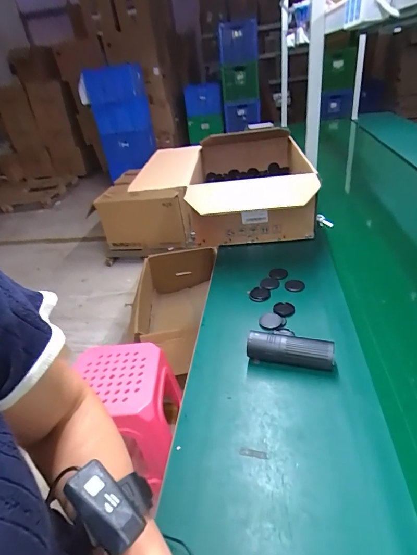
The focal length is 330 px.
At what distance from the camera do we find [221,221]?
1069 mm

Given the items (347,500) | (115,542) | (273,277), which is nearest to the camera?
(115,542)

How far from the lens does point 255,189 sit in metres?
1.021

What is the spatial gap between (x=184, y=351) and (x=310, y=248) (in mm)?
656

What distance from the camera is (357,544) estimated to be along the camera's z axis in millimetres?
425

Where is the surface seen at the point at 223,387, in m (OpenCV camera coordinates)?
(0.029, 0.209, 0.632)

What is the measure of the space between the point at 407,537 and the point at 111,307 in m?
1.841

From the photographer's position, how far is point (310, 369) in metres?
0.638

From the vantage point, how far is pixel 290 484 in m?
0.480

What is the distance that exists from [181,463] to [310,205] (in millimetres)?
782

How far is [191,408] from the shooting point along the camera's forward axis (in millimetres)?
599

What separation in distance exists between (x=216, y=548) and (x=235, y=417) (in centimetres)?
18.9

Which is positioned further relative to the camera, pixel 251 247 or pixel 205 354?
pixel 251 247

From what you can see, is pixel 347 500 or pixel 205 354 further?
pixel 205 354

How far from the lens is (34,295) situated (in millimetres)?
288

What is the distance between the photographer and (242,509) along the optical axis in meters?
0.461

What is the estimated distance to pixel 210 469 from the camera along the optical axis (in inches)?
20.17

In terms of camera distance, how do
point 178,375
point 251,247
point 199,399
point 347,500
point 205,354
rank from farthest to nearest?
point 178,375 → point 251,247 → point 205,354 → point 199,399 → point 347,500

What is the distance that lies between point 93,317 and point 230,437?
1.711 metres

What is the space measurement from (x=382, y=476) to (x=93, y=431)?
1.396 ft

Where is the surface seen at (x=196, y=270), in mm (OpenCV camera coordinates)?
(-71, -38, 1912)

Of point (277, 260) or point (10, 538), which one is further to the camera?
point (277, 260)

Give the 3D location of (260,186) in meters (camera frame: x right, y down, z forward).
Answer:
(0.159, -0.277, 1.005)
